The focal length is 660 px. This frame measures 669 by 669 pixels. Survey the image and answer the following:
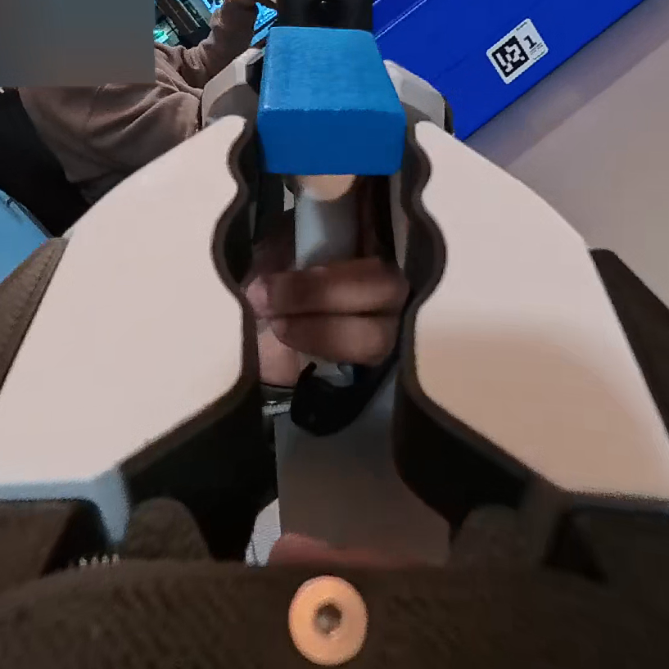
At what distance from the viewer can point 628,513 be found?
0.069 meters

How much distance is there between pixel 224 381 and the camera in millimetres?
77

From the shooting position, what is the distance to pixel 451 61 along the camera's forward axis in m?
0.434

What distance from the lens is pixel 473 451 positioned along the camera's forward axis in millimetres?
73

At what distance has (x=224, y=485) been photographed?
0.269ft

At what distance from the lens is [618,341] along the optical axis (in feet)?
0.274

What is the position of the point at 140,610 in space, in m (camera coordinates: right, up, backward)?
(-0.015, -0.020, -0.058)

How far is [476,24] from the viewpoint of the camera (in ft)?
1.390

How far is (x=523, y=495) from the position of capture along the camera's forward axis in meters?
0.071

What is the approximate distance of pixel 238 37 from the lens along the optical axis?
43.69 inches
